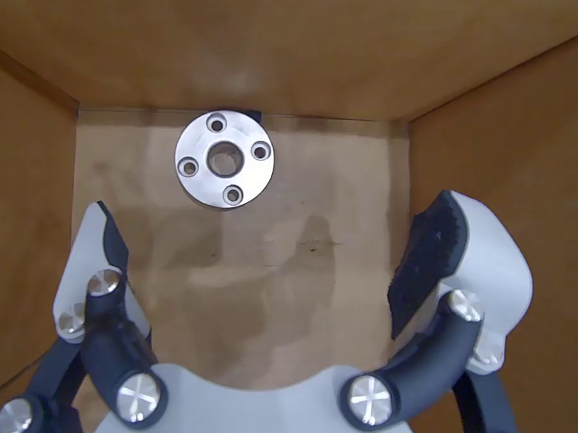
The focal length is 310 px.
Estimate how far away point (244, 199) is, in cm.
18.3
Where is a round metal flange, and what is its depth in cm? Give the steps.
Location: (224, 153)
Edges: (175, 159), (273, 159)
Size in the image = 273 - 175 = 98 px
Physical size: about 5.7 cm
Distance from the camera = focal length * physical size / size in the image = 310 * 5.7 / 98 = 18.0 cm
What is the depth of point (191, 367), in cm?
19.7
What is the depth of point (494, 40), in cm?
10.5
